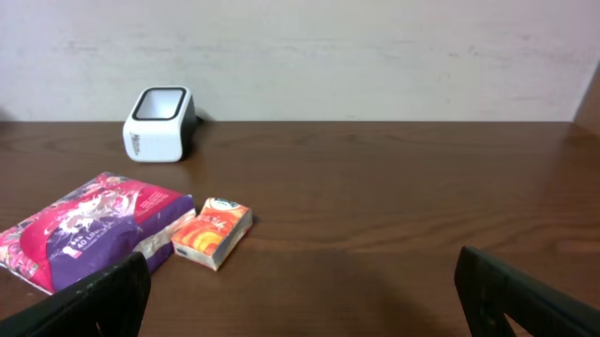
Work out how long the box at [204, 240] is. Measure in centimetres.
It's about 7 cm long.
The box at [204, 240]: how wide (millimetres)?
47 mm, roughly.
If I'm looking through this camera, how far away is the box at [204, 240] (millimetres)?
About 292 mm from the camera.
